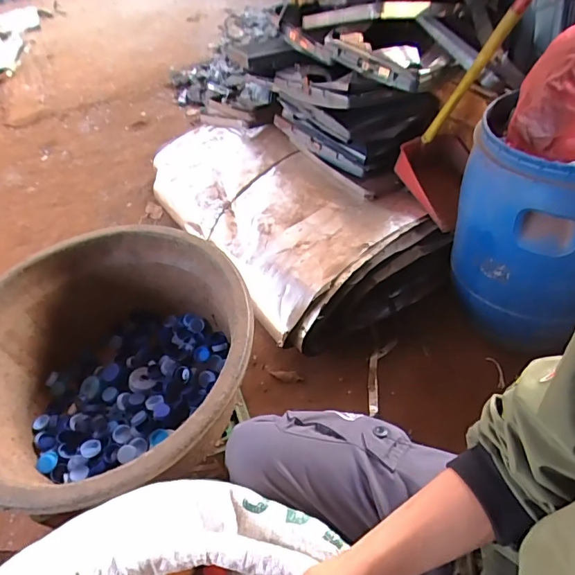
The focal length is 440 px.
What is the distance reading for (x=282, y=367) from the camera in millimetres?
1205

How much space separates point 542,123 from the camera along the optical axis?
0.850 metres

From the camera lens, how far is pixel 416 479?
0.509 meters

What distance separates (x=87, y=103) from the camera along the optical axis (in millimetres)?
2382

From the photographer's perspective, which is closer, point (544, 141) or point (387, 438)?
point (387, 438)

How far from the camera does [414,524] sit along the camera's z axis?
386mm

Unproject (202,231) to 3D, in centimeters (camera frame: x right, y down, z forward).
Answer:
(-28.5, -19.0, 146.9)

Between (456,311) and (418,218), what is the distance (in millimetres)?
283

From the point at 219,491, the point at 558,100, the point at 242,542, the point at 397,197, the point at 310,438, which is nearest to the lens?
the point at 242,542

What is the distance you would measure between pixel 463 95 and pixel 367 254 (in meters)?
0.510

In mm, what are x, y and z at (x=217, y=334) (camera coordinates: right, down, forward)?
(-150, 102, 937)

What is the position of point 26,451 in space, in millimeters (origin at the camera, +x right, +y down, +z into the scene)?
(-477, 299, 800)

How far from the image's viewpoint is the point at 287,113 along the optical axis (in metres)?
1.410

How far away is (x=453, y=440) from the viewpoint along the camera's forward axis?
106.6 centimetres

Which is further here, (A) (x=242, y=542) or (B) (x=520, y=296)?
(B) (x=520, y=296)

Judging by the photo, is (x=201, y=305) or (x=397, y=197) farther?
(x=397, y=197)

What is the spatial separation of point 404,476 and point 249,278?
838 mm

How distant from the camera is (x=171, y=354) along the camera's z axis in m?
0.940

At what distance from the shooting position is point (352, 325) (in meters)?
1.222

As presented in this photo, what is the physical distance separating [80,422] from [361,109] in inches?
39.93

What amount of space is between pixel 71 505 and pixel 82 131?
2.095m

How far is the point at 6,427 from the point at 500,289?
1031 millimetres

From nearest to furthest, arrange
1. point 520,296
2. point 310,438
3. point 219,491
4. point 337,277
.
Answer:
1. point 219,491
2. point 310,438
3. point 520,296
4. point 337,277
